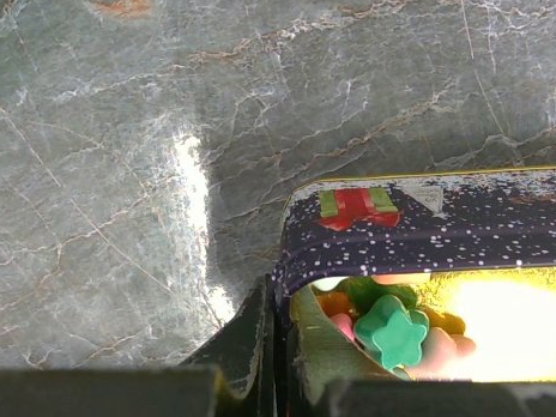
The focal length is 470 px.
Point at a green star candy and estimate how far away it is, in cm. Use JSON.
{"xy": [390, 332], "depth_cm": 15.6}
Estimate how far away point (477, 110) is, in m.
0.16
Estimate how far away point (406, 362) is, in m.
0.16
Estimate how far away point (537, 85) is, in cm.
16.1
